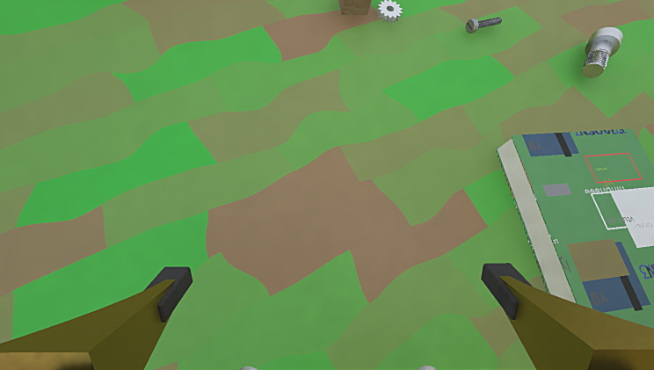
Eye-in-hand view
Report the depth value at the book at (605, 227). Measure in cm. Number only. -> 25.9
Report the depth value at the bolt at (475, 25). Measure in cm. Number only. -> 35.0
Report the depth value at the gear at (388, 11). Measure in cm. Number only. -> 35.0
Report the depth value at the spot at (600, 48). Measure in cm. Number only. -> 34.6
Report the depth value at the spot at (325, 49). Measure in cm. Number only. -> 32.7
